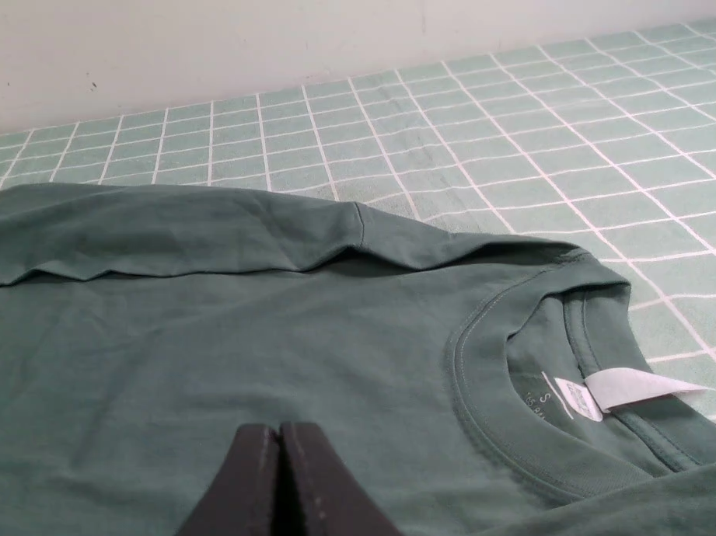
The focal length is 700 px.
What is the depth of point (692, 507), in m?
0.230
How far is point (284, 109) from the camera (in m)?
0.709
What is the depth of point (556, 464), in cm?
29.1
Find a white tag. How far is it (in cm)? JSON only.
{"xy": [578, 397], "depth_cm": 32.1}
